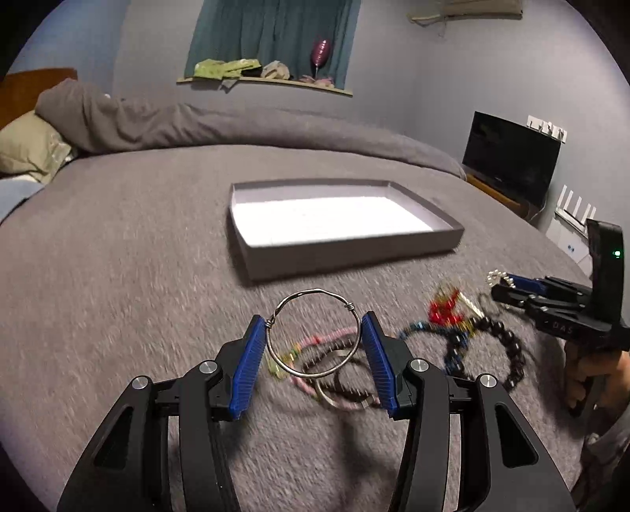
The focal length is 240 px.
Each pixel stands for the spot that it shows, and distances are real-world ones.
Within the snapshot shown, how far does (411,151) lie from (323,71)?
6.873 ft

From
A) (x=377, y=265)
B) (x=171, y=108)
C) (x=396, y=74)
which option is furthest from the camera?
(x=396, y=74)

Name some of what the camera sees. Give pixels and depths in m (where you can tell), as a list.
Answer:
- shallow grey box (354,248): 0.232 m
- dark monitor (510,156): 1.064 m
- silver wire bangle (315,294)
- window ledge (268,80)

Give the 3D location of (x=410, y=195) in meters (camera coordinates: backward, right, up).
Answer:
(-0.397, 0.168, 0.115)

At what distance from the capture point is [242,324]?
0.583 ft

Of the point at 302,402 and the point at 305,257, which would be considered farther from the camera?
the point at 305,257

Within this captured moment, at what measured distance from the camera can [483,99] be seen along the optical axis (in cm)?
127.1

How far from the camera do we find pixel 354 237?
0.224 metres

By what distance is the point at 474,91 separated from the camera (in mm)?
1321

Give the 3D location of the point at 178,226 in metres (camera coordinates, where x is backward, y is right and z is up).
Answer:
(-0.274, -0.175, 0.043)

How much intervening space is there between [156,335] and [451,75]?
2595 millimetres

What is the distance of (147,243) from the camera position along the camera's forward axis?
23.5 centimetres

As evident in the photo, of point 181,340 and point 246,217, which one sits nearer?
point 181,340

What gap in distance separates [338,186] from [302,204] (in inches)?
3.11

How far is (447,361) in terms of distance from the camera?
161 millimetres

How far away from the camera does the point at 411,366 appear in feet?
0.241

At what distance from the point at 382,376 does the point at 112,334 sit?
0.644 feet

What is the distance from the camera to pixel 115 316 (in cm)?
15.0
